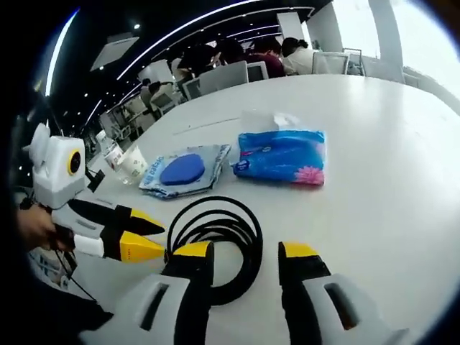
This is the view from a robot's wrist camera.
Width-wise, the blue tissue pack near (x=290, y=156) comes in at 6.8 centimeters.
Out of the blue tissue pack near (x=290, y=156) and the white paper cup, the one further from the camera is the white paper cup.
